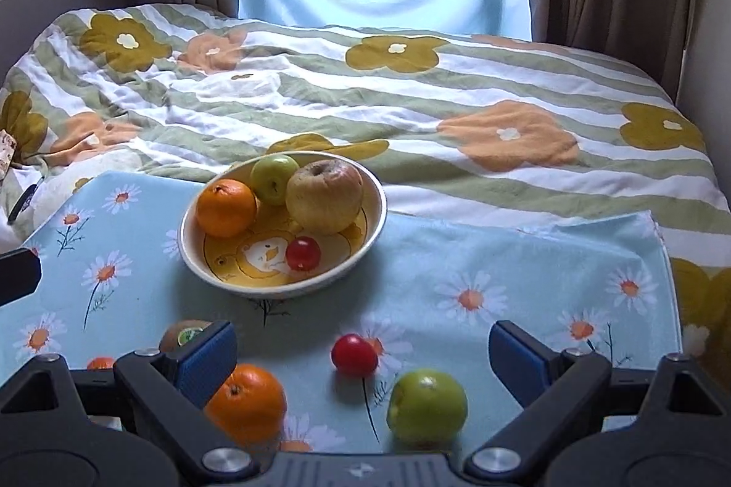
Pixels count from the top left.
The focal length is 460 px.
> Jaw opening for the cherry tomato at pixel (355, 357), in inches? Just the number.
1.4
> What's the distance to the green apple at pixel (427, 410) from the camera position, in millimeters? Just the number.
266
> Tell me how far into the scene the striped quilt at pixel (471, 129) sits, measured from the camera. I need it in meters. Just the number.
0.918
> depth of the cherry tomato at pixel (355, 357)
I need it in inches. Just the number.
12.8
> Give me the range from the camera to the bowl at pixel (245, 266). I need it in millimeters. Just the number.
421
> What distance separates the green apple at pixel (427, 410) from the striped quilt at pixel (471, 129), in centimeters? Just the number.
74.2
